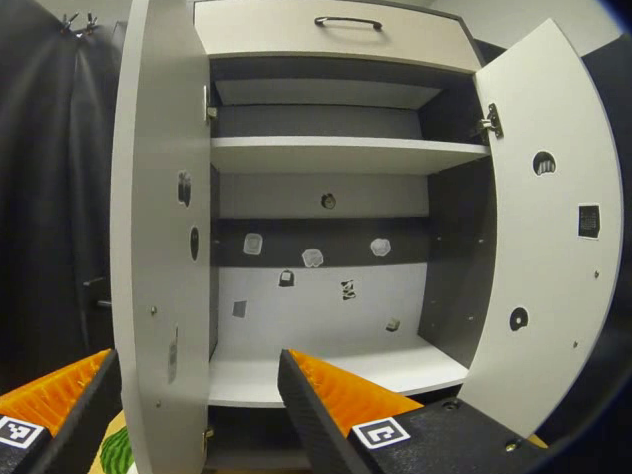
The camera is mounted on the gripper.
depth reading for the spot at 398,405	4.0in
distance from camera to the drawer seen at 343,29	17.3in
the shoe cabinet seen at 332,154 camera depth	19.4in
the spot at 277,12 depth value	16.8in
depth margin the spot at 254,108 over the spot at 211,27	8.8in
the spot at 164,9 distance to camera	7.9in
